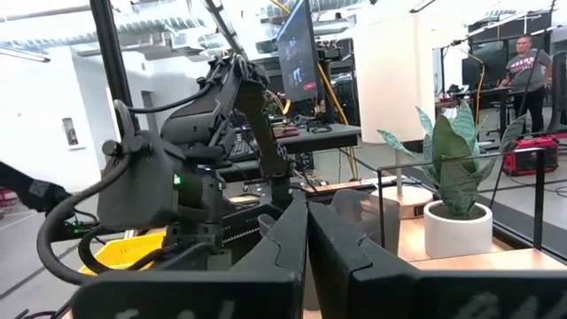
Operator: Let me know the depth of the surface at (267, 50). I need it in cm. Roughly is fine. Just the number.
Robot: 425
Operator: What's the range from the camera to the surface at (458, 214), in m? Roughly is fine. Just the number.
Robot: 0.45
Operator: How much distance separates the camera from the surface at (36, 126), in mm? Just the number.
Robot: 3845
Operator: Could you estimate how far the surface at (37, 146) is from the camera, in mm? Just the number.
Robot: 3862
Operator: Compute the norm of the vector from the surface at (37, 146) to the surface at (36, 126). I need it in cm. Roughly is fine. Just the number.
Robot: 28
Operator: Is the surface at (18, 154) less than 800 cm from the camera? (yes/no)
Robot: Yes.
